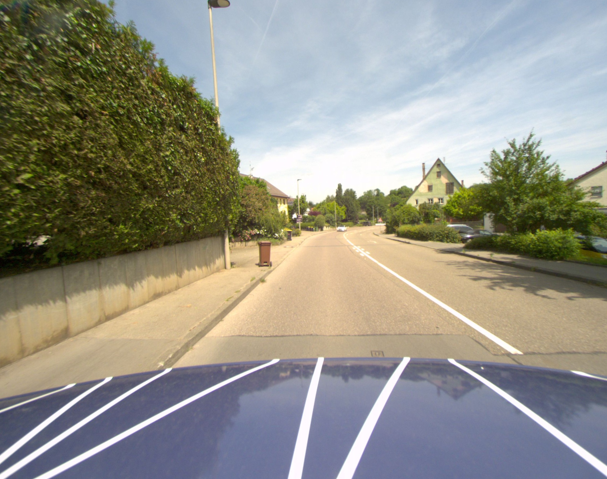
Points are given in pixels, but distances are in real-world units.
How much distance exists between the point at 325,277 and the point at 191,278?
380 centimetres

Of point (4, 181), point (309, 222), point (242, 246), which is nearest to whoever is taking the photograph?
point (4, 181)

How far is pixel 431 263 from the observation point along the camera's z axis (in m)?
8.83

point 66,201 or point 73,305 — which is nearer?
point 66,201

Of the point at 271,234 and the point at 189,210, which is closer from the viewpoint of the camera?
the point at 189,210

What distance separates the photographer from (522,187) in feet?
33.3

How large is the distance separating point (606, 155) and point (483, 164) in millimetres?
39105

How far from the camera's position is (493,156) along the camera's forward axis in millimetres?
9943

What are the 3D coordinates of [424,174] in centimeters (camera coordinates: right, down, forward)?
(2154, -1142, 4287)

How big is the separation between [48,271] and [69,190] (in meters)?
1.02

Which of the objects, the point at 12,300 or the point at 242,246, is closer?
the point at 12,300

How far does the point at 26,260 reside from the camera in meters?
3.39

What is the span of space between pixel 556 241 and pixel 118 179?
11707 mm

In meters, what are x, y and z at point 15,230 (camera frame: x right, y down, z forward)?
(-2.80, -0.09, 2.70)

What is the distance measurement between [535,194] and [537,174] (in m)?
1.27

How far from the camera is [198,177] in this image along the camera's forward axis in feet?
19.1

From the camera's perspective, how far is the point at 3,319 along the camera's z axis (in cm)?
285

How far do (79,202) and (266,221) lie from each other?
17600 mm

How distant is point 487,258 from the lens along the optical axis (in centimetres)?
930

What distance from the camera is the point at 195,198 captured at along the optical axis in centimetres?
590

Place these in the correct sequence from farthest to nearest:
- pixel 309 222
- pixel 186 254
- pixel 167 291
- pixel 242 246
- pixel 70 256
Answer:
pixel 309 222 → pixel 242 246 → pixel 186 254 → pixel 167 291 → pixel 70 256

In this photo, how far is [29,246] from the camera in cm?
289

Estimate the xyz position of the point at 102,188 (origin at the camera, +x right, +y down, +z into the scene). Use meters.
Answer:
(-2.61, -0.67, 3.50)
